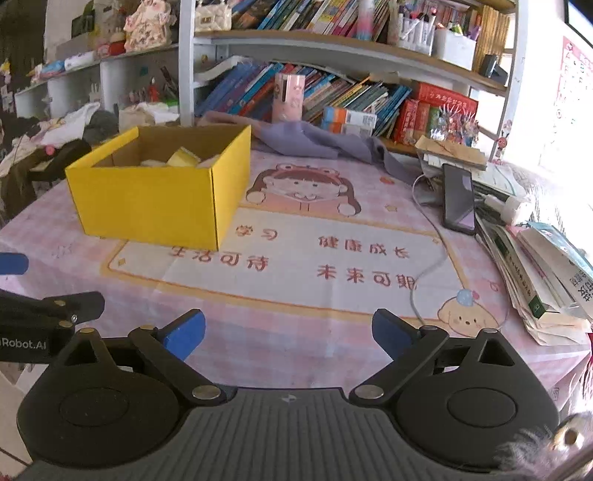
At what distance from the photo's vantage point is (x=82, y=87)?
0.899 metres

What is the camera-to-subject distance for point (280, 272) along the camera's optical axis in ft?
1.094

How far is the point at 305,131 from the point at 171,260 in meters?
0.474

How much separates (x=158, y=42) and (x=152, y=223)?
65.2cm

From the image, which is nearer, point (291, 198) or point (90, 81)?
point (291, 198)

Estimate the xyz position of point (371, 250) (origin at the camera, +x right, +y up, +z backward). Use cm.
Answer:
(11.9, -0.6, -38.1)

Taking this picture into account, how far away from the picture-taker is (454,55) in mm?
482

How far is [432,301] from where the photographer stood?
0.310 metres

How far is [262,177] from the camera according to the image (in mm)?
542

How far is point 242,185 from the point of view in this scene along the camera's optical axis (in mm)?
457

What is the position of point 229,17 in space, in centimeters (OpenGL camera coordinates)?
(-16.2, 64.0, -55.9)

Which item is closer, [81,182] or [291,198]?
[81,182]

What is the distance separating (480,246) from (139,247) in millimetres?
565

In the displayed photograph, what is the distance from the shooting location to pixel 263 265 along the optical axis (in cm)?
34.1

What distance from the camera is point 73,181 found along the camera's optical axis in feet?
0.957

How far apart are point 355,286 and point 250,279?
0.413 ft

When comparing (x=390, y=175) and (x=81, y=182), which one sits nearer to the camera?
(x=81, y=182)

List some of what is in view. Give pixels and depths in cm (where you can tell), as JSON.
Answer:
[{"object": "purple cloth", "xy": [319, 143], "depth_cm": 65.3}, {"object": "black phone", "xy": [460, 200], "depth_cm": 46.6}, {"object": "white cable", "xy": [413, 292]}, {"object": "pink cup", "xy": [289, 98], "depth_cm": 64.8}]
